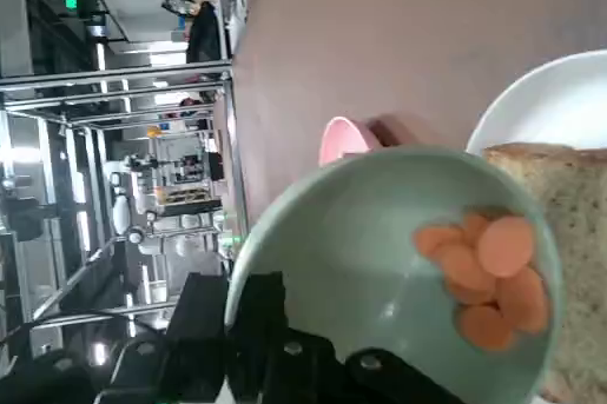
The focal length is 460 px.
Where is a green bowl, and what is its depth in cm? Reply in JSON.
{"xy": [337, 231], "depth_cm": 17.2}
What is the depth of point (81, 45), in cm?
489.6
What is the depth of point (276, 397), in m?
0.085
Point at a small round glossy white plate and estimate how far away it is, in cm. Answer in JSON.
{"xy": [575, 101], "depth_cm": 18.2}
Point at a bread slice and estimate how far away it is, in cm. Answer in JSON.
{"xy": [586, 189], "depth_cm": 16.3}
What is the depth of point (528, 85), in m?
0.191
